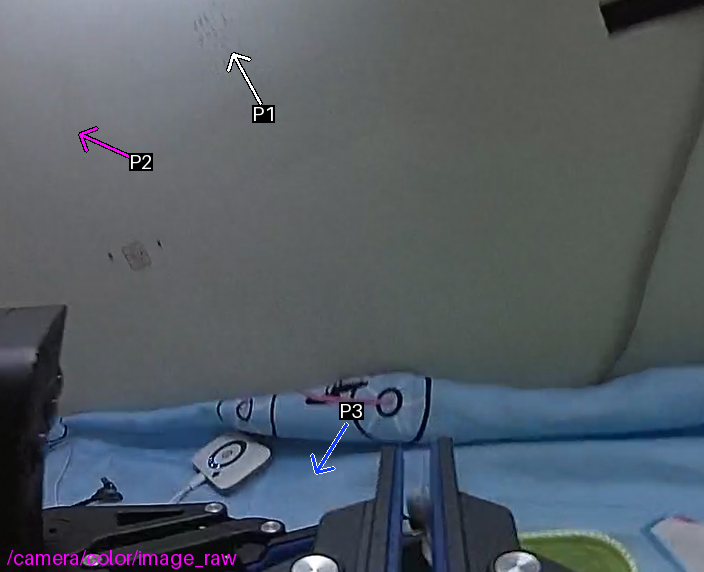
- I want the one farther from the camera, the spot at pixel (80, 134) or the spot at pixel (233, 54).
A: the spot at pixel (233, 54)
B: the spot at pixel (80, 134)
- B: the spot at pixel (80, 134)
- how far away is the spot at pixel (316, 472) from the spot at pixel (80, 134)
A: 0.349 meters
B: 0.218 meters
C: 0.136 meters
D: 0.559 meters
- A: 0.349 meters
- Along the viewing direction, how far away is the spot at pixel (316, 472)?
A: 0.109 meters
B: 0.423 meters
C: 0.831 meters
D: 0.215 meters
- B: 0.423 meters
